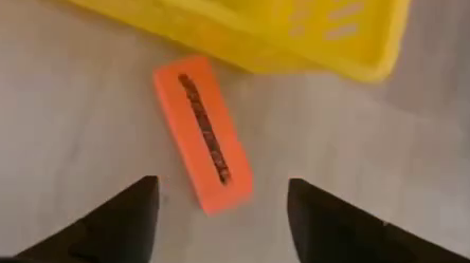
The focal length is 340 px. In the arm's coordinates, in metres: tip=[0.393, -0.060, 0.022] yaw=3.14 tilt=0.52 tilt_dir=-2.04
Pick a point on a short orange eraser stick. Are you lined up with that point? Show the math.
Short orange eraser stick: at (187, 90)
Where the gripper would land: (203, 188)
Error right in the image ≈ -0.006 m
Error up in the image ≈ 0.038 m
Image right, in the arm's axes = (cos(yaw), sin(yaw)) = (cos(3.14), sin(3.14)) = (-1.000, 0.002)
Image up, in the arm's axes = (-sin(yaw), cos(yaw)) = (-0.002, -1.000)
Move = error right × image right + error up × image up = -0.006 × (-1.000, 0.002) + 0.038 × (-0.002, -1.000) = (0.006, -0.038) m
Goal = tip + move = (0.393, -0.060) + (0.006, -0.038) = (0.399, -0.098) m
Length of the move = √(0.006² + (-0.038)²) = 0.038 m
Lined up (within 0.02 m)? 0.038 ≥ 0.02, so no
